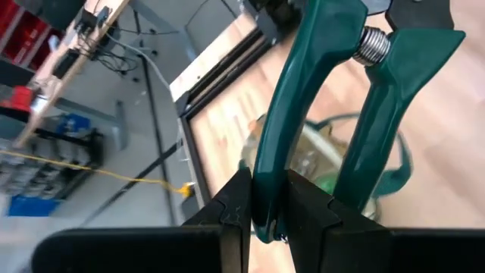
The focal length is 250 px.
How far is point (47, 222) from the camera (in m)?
3.058
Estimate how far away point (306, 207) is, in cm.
7.0
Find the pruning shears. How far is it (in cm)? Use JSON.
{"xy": [375, 125], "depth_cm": 8.6}
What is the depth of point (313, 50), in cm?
7.9
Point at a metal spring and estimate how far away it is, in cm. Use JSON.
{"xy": [373, 44], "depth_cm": 8.2}
